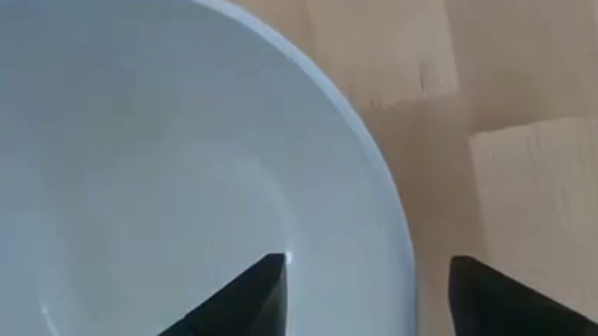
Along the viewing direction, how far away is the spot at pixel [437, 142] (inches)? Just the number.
6.8
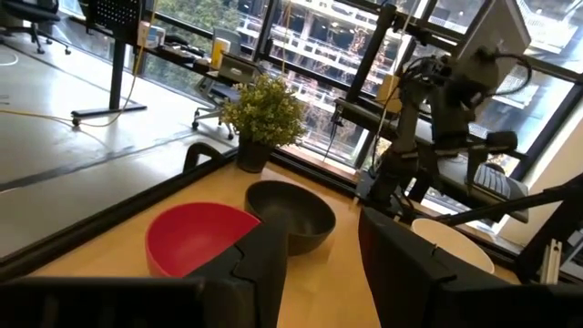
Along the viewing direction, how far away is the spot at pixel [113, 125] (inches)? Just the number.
102.4
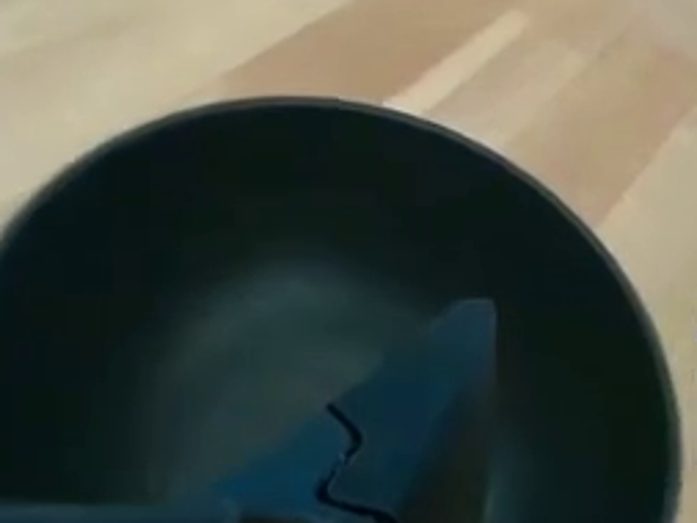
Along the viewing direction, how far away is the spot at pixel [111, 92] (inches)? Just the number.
12.8
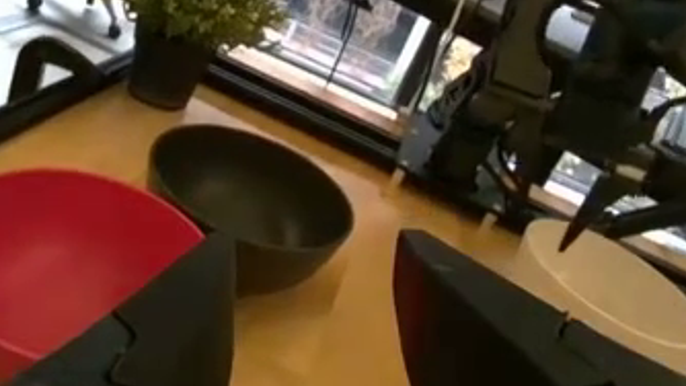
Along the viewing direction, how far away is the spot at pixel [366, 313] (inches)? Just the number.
20.9
